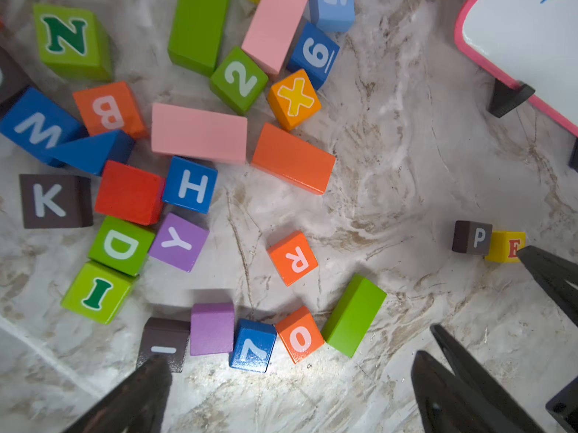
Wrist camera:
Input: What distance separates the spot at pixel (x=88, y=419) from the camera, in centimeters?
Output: Roughly 6.4cm.
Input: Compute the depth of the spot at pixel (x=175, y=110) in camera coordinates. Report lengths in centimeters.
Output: Roughly 16.1cm.
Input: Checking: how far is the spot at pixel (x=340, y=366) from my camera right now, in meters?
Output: Roughly 0.220m.
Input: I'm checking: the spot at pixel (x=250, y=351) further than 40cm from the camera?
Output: No.
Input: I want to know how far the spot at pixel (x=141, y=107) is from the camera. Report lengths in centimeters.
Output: Roughly 17.1cm.
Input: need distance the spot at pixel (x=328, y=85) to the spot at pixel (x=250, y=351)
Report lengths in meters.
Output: Roughly 0.205m.
